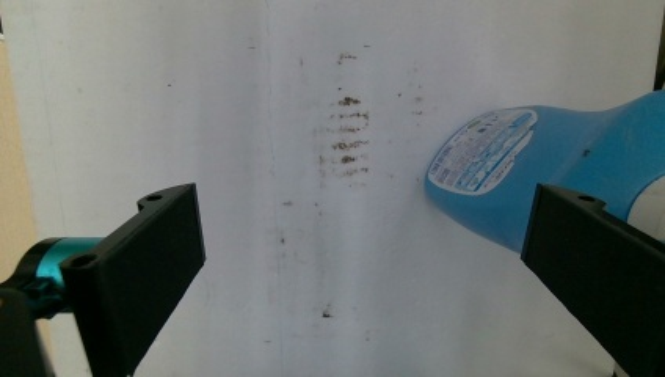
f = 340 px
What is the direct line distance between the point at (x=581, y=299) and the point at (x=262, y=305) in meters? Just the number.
0.259
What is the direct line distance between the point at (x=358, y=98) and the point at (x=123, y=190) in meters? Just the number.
0.206
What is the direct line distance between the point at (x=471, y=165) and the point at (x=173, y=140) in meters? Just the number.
0.223
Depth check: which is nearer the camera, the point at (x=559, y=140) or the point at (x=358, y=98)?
point at (x=559, y=140)
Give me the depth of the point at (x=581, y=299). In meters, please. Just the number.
0.075
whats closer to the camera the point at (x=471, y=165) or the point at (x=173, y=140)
point at (x=471, y=165)
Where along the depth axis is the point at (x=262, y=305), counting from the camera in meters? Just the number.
0.294
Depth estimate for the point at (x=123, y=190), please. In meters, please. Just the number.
0.279
